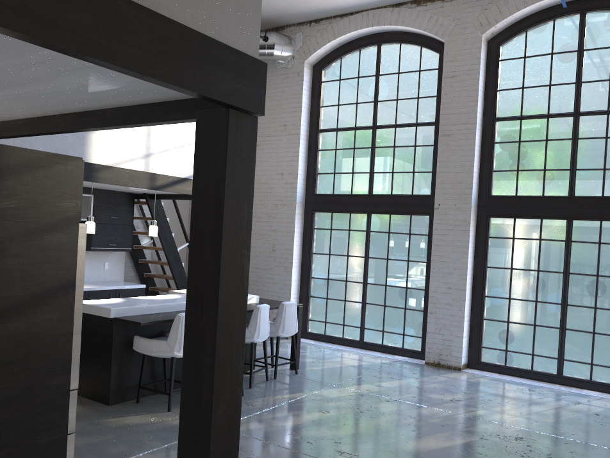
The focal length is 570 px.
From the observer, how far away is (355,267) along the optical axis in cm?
939

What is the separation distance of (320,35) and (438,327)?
5137 mm

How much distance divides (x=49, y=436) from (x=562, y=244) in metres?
6.60

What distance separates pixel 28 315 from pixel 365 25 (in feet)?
24.0

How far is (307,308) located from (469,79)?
452 centimetres

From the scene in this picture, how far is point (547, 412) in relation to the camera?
6.18m

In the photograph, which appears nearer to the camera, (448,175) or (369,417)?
(369,417)

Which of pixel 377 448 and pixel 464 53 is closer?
pixel 377 448

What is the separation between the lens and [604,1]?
7435 mm

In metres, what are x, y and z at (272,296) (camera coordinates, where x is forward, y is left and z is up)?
(9.92, 0.58, -1.17)

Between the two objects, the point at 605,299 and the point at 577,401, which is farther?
the point at 605,299

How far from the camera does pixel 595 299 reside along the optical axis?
7356 mm

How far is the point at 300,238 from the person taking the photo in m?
9.87

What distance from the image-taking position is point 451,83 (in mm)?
8276

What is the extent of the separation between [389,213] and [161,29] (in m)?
7.55

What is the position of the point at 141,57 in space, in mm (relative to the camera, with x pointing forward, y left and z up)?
(1632, 466, 487)

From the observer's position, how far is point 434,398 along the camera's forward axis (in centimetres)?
649

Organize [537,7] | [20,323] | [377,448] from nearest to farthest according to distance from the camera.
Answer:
[20,323] → [377,448] → [537,7]

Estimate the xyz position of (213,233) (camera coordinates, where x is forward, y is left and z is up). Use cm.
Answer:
(199, 32, -1)

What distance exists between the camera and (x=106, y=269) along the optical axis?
886cm

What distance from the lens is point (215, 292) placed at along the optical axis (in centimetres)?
197

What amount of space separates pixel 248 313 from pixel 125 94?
17.1 ft

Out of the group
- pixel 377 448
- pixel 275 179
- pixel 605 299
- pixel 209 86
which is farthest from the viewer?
pixel 275 179
